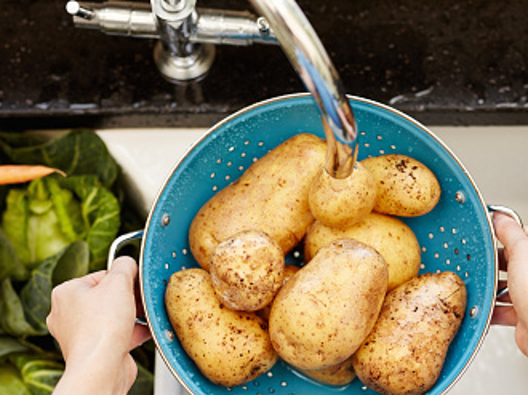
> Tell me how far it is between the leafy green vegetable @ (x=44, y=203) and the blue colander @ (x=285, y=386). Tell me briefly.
About 273mm, straight-line.
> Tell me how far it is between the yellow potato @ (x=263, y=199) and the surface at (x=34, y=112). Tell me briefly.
About 247mm, straight-line.
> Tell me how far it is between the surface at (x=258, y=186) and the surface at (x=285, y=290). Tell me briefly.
About 88mm, straight-line.
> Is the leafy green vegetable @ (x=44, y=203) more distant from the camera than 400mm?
Yes.
